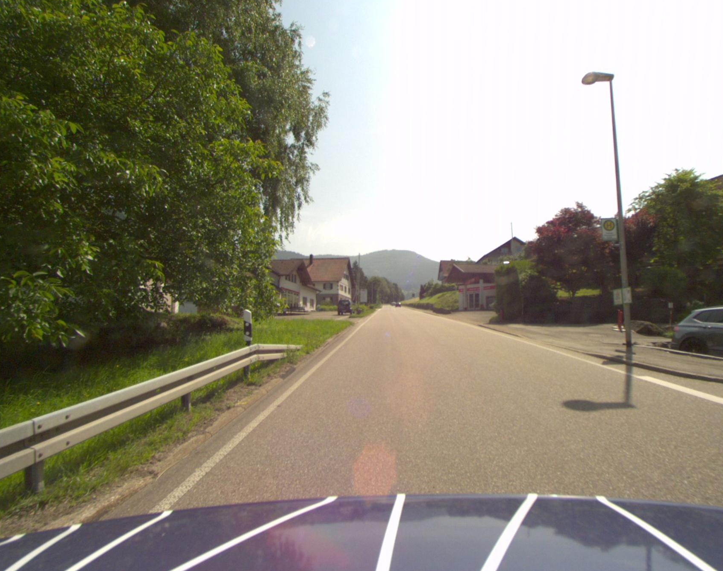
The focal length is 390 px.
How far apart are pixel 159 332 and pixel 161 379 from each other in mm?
7137

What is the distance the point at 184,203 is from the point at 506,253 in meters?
76.7

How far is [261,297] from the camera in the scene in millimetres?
9530

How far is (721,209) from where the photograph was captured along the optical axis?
1990cm

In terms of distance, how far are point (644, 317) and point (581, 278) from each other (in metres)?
4.68

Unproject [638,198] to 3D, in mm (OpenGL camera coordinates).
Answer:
(17904, 5632, -23540)

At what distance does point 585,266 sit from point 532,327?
8574mm

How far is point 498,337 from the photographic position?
602 inches

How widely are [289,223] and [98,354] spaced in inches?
315

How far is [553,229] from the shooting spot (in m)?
22.9

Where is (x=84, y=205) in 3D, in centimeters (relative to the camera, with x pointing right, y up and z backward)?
(-460, 133, -715)

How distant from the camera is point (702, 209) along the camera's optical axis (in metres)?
20.1

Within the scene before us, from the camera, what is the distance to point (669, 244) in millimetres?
21500

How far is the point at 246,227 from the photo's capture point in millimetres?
8429

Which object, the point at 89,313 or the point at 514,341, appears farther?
the point at 514,341

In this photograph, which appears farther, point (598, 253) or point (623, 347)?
point (598, 253)

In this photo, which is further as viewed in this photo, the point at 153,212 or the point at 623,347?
the point at 623,347

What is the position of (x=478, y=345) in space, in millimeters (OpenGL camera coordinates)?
(3984, -2013, -12648)

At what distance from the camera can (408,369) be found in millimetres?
8860

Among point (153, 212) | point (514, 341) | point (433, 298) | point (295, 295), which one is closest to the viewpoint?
point (153, 212)

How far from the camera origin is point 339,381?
791 cm

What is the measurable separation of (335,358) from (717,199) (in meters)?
23.9

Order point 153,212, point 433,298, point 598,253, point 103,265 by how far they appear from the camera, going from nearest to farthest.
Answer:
1. point 103,265
2. point 153,212
3. point 598,253
4. point 433,298
